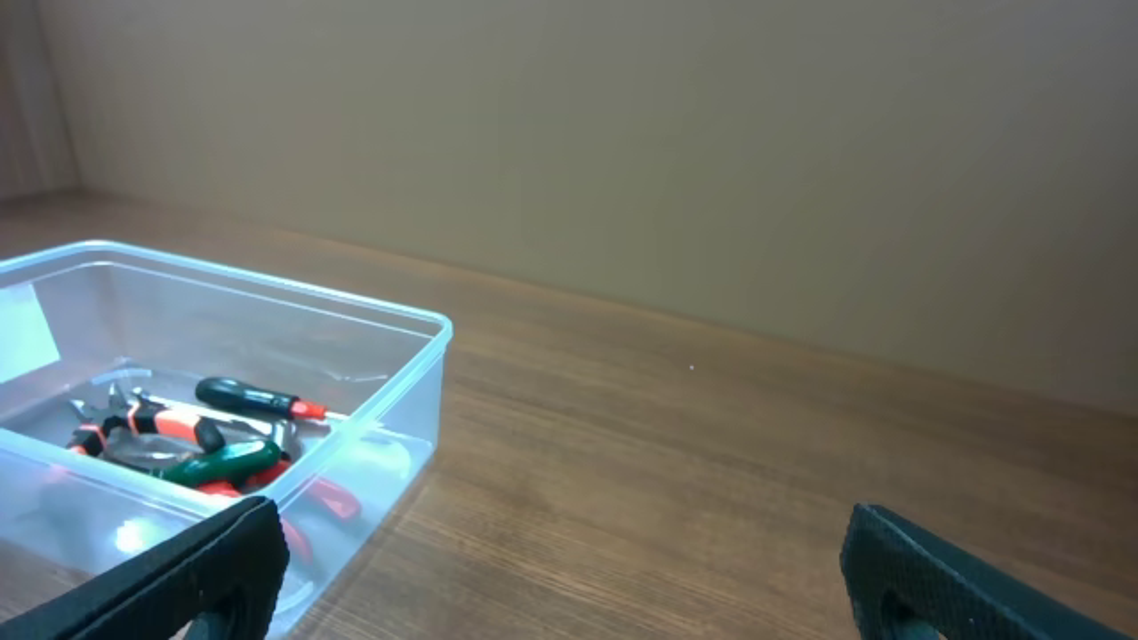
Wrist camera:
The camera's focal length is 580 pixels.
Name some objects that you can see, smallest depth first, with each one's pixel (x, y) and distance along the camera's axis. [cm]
- green screwdriver: [233, 464], 33.8 cm
- orange black pliers: [141, 416], 37.1 cm
- black red screwdriver: [233, 395], 40.7 cm
- clear plastic bin: [77, 320], 42.9 cm

